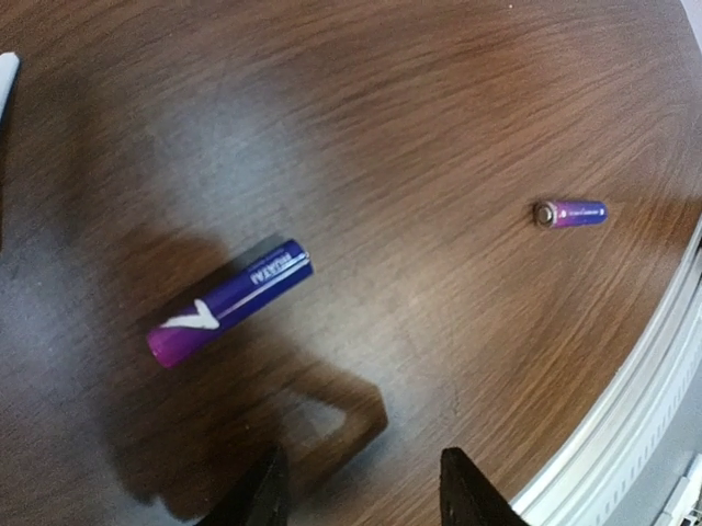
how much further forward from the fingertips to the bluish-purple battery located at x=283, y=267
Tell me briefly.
That'd be 0.5 inches.

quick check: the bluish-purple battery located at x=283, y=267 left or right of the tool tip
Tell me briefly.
That's left.

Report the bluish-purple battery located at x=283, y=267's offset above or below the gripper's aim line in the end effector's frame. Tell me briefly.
Target offset 2.1 inches up.

